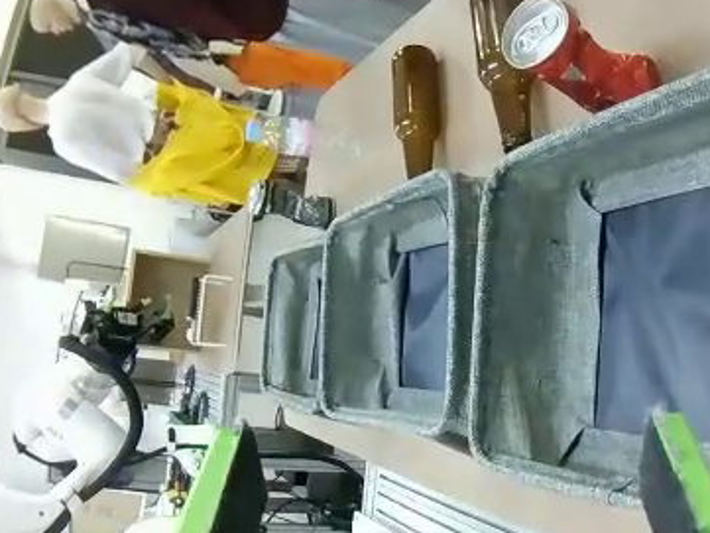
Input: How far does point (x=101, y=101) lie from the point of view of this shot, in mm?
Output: Roughly 2554 mm.
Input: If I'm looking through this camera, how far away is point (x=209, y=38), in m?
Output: Approximately 2.243 m.
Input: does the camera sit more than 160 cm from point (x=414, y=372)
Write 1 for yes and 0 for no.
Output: 0
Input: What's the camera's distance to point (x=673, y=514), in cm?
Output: About 11.7 cm.
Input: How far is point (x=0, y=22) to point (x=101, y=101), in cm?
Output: Approximately 270.8 cm.
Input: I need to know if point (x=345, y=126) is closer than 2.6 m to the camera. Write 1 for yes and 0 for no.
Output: 1
